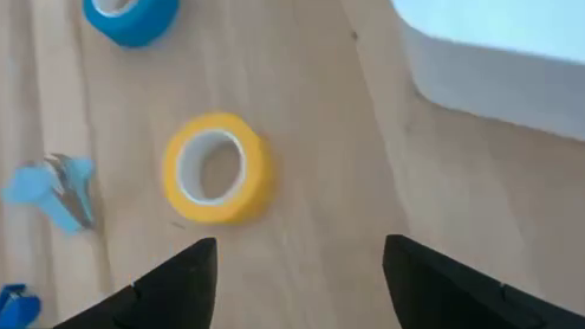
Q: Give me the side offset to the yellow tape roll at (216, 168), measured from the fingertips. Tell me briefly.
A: Looks like 3.9 cm to the left.
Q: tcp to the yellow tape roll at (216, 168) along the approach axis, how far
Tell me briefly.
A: Around 12.7 cm to go.
